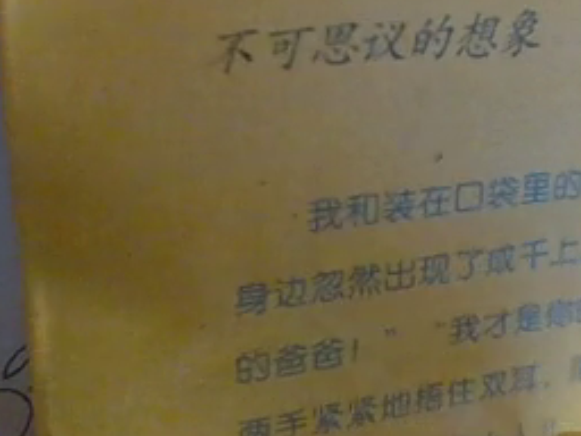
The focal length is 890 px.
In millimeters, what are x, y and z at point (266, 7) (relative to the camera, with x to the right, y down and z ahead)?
(-2, -18, 73)

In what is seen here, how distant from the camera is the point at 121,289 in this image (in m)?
0.078

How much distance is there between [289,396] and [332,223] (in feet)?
0.059

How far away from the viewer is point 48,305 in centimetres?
7.7

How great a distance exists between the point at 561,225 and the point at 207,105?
0.039 m

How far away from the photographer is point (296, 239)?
3.20 inches

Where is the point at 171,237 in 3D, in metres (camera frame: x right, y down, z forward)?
(-0.010, 0.002, 0.078)

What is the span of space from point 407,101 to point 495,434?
39mm

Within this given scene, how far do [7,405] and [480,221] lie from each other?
0.053m

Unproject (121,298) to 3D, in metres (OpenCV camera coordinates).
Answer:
(-0.015, 0.007, 0.078)

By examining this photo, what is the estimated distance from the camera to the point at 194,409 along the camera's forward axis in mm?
84

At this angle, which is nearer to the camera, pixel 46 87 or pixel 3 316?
pixel 46 87

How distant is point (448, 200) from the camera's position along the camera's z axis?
8.4 cm

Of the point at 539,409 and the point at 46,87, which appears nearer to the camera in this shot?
the point at 46,87

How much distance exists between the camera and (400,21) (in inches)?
3.03

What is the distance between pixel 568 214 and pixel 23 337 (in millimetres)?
58

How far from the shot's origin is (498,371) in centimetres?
9.3

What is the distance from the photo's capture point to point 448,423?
0.093m

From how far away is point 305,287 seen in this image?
0.083 meters
